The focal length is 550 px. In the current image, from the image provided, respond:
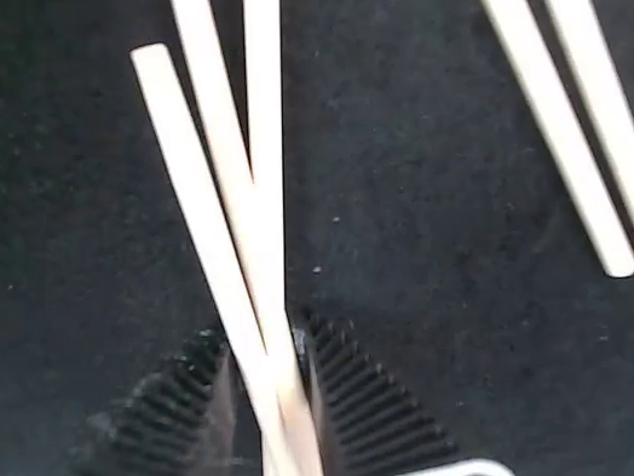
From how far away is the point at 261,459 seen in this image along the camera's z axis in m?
0.145

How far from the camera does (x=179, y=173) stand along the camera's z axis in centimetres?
11.4

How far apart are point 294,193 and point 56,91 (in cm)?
5.2

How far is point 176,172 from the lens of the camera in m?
0.114

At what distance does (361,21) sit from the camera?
0.367 feet

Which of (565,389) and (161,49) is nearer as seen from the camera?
(161,49)

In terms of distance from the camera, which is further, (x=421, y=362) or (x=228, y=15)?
(x=421, y=362)

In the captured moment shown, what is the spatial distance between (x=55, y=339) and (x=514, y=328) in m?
0.113

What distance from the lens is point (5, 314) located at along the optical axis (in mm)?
125

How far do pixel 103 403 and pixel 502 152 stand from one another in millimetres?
113

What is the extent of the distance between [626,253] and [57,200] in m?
0.133

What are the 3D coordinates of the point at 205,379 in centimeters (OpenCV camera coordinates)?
(-2.1, 2.7, 10.4)

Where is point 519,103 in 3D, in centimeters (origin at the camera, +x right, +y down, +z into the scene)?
(4.5, -3.0, 12.2)

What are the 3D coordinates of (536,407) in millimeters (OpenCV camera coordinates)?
(60, 47, 152)

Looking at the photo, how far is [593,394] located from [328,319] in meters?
0.079

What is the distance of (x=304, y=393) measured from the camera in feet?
0.422

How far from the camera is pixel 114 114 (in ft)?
0.367

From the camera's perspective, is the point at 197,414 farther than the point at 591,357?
No

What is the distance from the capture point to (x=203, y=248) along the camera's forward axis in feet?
0.388

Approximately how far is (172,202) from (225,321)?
2.8cm

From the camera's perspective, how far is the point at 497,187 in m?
0.129
